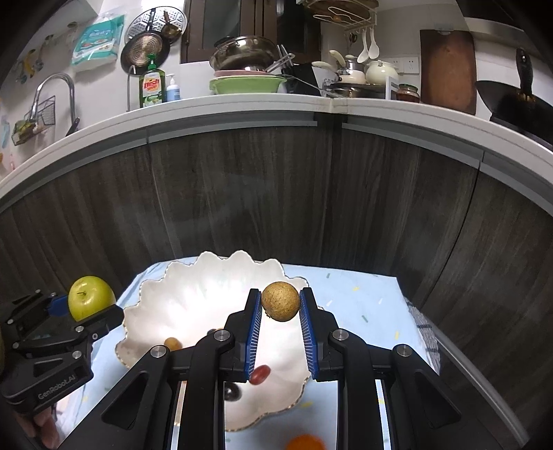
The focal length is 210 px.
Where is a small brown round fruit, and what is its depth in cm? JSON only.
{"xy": [281, 301], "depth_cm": 10.8}
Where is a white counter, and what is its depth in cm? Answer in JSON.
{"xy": [242, 104], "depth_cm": 36.4}
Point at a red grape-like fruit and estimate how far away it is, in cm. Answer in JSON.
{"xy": [260, 375], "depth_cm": 22.6}
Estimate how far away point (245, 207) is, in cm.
51.0
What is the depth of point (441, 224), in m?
0.291
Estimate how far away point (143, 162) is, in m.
0.352
